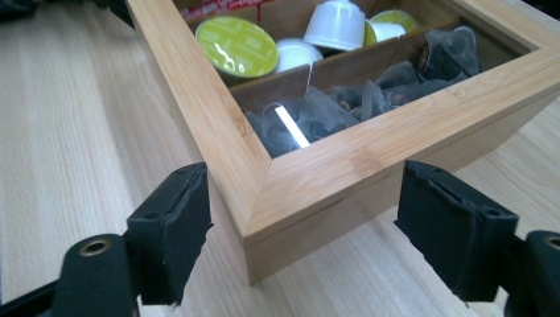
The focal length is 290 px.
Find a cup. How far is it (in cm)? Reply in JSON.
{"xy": [334, 27], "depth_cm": 20.2}
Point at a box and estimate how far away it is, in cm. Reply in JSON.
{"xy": [300, 196], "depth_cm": 10.6}
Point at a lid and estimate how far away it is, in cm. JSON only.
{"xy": [238, 45], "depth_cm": 17.9}
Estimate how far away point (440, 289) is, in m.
0.173
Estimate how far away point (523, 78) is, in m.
0.156
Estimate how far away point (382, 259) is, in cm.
18.1
